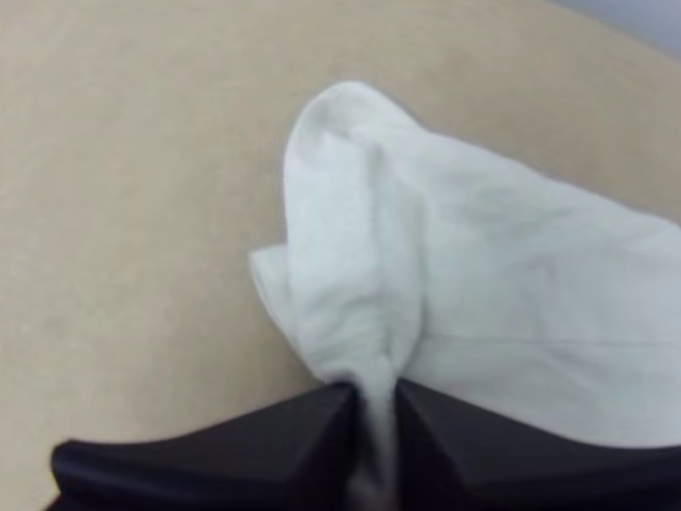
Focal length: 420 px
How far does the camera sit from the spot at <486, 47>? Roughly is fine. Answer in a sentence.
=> The camera is 5 in from the spot at <486, 47>.
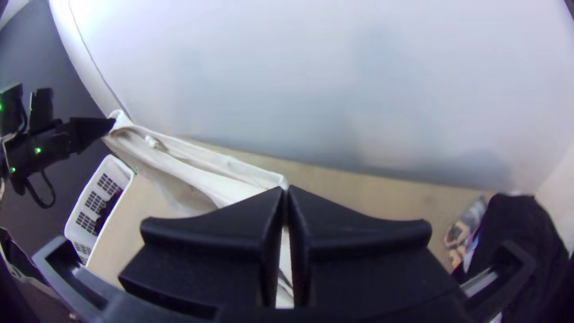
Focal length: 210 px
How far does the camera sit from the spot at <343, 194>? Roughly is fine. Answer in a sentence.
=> The camera is 17 in from the spot at <343, 194>.
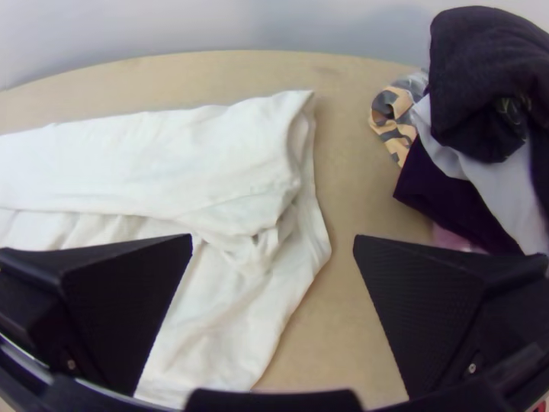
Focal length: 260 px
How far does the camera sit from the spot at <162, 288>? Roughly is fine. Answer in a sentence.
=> The camera is 3 in from the spot at <162, 288>.
